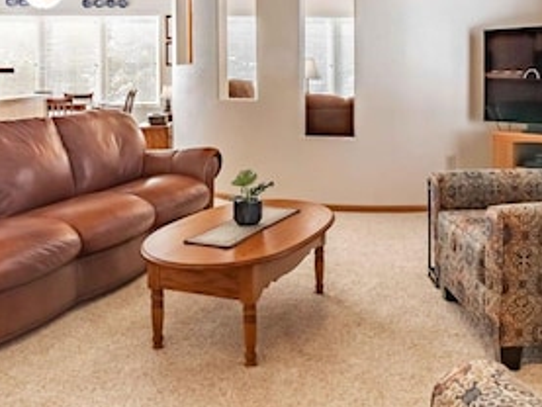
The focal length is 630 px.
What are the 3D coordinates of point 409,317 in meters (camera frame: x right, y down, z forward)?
(0.66, 0.53, 3.08)

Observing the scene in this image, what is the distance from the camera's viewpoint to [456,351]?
2.73m

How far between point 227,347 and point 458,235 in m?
1.13

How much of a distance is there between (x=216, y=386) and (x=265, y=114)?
3426 millimetres

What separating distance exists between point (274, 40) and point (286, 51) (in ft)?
0.48

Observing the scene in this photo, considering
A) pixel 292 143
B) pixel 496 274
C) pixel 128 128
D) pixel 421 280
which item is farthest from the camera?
pixel 292 143

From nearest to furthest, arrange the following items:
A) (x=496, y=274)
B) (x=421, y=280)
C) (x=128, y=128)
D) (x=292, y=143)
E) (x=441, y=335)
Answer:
(x=496, y=274)
(x=441, y=335)
(x=421, y=280)
(x=128, y=128)
(x=292, y=143)

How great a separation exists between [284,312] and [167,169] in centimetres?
165

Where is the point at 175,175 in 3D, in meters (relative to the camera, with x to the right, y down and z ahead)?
(-0.65, -0.21, 4.37)

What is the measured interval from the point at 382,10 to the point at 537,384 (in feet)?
11.6

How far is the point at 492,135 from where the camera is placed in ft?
16.6

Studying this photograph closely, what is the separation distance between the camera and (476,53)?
16.8ft

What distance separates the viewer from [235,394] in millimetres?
2447

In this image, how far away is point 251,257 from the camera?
260 cm

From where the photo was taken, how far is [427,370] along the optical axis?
2.57 m

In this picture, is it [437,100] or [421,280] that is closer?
[421,280]

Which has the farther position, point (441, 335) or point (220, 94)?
point (220, 94)

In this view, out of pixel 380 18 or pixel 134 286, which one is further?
pixel 380 18

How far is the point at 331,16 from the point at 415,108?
2818 mm

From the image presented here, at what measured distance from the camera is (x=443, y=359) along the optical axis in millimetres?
2663

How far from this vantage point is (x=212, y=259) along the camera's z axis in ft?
8.51

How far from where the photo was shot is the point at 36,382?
2588 mm

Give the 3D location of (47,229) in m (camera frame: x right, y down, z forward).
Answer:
(-1.04, 0.11, 3.06)
